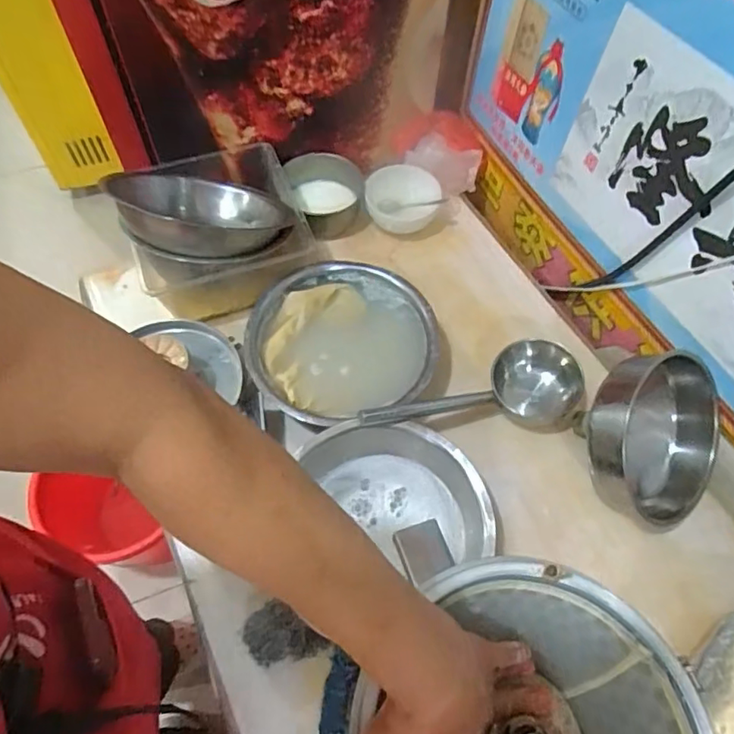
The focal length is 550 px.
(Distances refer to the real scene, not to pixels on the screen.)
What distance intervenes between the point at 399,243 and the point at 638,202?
462mm

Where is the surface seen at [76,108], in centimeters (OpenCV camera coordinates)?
(-83.7, -74.8, 158.0)

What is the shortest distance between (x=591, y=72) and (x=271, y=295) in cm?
63.6

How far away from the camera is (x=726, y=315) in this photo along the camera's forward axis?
31.46 inches

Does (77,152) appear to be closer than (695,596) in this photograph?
No

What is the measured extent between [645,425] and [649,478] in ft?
0.29

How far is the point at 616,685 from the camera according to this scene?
0.41 m

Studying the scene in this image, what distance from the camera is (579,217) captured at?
1.01 m

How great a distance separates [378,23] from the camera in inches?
39.01

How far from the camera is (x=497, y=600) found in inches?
16.41

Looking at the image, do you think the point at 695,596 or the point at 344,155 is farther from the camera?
the point at 344,155

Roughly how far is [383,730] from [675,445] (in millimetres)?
739

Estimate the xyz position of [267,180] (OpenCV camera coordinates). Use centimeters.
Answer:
(-19.7, -36.8, 108.3)

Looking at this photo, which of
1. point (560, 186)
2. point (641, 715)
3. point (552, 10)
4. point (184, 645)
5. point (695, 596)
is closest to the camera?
point (641, 715)

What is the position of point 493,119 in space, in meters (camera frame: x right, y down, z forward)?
(0.269, -0.527, 1.165)

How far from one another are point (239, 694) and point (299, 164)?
3.135 ft

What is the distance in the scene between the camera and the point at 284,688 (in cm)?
74.2

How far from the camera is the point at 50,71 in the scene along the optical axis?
1506mm

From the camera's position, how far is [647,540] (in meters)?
0.85

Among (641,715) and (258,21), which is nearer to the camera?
(641,715)

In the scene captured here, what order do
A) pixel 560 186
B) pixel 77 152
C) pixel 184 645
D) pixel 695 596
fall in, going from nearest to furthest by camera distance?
pixel 695 596
pixel 560 186
pixel 184 645
pixel 77 152

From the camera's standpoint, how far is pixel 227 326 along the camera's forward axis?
1030mm

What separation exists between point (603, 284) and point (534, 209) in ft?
0.78
